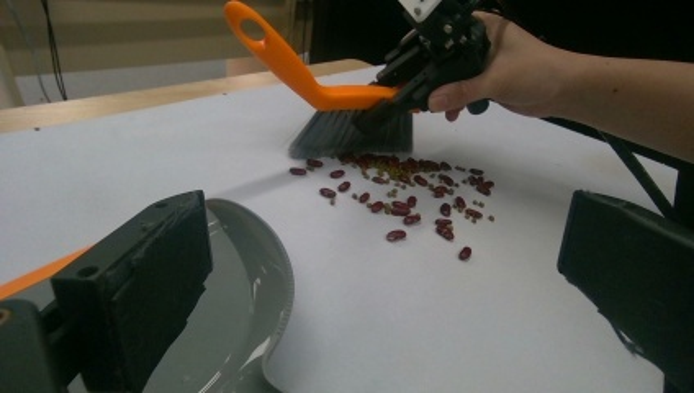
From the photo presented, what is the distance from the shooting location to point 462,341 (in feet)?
0.710

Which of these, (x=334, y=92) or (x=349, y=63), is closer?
(x=334, y=92)

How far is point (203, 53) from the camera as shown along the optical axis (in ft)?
5.077

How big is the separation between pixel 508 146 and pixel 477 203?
17.6cm

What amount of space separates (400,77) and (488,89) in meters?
0.084

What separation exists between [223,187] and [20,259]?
136 millimetres

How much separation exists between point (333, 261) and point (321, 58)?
1.523 m

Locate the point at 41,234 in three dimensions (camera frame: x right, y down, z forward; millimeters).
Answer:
(-199, 25, 229)

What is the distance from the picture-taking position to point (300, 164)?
352 mm

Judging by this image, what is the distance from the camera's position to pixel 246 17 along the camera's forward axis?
25.5 cm

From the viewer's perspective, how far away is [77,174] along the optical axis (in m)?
0.286

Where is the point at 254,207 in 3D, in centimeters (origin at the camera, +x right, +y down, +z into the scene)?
(-7.5, 0.8, 28.8)

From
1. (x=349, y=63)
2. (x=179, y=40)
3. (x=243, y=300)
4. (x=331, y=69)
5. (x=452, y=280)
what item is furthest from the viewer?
(x=179, y=40)

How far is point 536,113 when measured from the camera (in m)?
0.347

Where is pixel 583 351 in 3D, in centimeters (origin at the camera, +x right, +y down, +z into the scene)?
(15.0, 9.8, 22.3)

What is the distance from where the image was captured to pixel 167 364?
0.580ft

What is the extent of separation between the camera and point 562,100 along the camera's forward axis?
322mm

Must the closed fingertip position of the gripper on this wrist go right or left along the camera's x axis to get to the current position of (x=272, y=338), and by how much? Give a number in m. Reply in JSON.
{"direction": "left", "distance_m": 0.045}

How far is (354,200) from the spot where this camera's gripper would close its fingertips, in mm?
206

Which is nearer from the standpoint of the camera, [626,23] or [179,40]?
[626,23]

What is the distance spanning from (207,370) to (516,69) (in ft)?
1.071

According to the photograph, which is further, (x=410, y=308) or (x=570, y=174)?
(x=570, y=174)

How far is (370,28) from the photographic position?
4.352 feet

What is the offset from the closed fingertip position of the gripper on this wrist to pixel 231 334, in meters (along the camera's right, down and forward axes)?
(-0.073, 0.074, 0.083)

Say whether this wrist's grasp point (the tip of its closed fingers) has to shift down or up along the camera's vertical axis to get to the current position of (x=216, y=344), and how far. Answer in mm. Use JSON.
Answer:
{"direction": "down", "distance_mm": 77}

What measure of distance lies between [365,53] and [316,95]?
1.174 m

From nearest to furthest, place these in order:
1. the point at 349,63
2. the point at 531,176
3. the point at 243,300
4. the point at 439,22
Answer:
the point at 243,300, the point at 439,22, the point at 531,176, the point at 349,63
